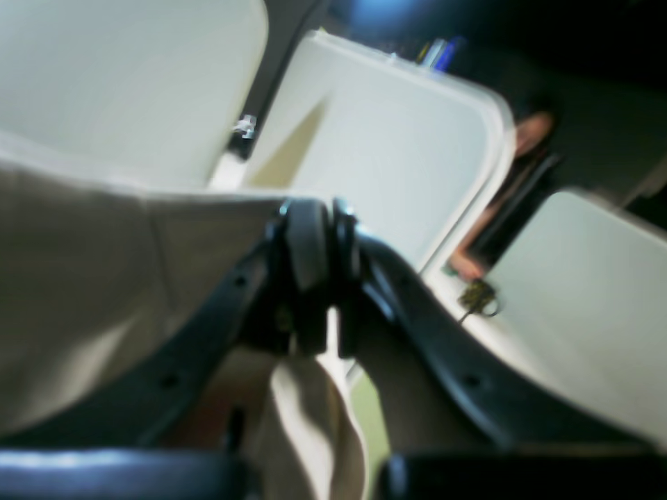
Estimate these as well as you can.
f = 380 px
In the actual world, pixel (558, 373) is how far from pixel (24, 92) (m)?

1.360 m.

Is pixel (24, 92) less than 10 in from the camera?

No.

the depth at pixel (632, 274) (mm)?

1032 mm.

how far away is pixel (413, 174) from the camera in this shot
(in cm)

39.6 cm.

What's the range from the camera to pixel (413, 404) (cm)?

7.0 cm.

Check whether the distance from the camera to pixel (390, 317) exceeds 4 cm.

Yes.

